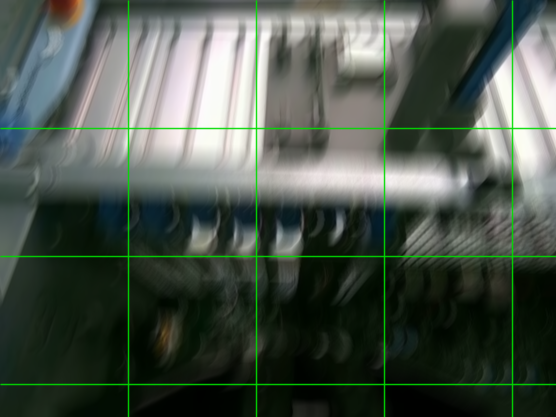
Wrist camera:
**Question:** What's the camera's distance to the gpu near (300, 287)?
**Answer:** about 0.225 m

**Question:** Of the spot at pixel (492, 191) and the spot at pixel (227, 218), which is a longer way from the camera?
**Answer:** the spot at pixel (227, 218)

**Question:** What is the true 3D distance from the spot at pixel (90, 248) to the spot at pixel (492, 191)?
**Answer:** about 0.176 m

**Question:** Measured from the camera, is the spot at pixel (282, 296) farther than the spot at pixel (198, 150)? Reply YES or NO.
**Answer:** NO

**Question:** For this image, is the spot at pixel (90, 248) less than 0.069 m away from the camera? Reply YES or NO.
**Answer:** NO

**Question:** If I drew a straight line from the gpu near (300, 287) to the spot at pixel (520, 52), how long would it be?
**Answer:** about 0.393 m

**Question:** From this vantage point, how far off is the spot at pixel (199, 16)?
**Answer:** about 0.424 m

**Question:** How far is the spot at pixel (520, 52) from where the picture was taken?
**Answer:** about 0.392 m

